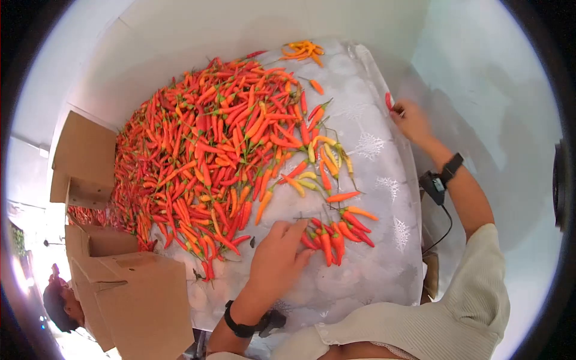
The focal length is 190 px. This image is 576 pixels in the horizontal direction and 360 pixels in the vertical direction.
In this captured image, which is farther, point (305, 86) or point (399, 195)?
point (305, 86)

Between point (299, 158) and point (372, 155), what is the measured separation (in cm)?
13.6

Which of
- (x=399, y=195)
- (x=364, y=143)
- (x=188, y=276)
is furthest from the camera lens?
(x=188, y=276)

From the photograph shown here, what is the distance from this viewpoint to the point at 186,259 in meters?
0.356

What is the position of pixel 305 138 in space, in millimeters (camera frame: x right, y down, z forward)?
(34, -89, 335)

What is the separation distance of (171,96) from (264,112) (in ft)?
0.875

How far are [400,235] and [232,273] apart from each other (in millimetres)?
330

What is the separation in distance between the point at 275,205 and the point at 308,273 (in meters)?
0.139

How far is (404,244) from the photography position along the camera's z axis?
0.270 meters

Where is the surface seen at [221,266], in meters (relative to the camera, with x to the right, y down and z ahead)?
(-0.139, 0.168, 0.341)

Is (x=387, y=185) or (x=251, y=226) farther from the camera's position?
(x=251, y=226)

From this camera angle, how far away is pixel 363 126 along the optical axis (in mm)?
323

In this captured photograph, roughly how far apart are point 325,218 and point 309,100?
0.240 m

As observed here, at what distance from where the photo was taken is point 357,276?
0.284m

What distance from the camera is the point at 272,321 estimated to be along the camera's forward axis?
0.269 meters

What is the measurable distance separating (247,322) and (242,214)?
197 millimetres

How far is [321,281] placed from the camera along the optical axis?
297mm

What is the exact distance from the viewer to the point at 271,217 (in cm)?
33.9

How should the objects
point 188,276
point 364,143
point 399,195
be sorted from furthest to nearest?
point 188,276 → point 364,143 → point 399,195

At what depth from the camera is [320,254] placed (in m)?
0.303

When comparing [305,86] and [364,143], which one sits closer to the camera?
[364,143]

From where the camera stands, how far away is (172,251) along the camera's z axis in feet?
1.228

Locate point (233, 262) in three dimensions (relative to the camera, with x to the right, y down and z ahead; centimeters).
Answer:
(-10.8, 15.4, 33.6)
